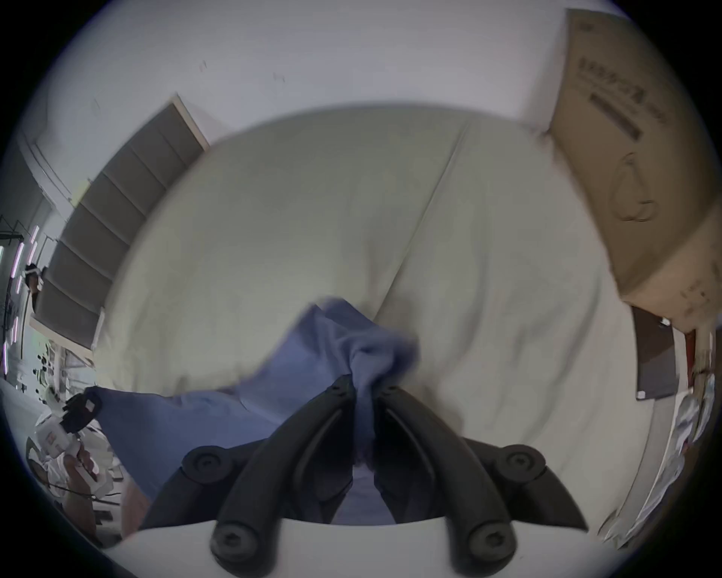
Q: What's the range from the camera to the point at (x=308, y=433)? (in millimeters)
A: Approximately 61 mm.
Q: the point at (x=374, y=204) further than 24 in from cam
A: No.
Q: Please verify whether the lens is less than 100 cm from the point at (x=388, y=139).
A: Yes.
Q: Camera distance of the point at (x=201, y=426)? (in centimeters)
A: Approximately 19.7 cm.
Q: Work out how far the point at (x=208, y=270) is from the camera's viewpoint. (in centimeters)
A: Approximately 32.6 cm.
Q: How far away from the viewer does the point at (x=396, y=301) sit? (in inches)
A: Approximately 9.4 in.
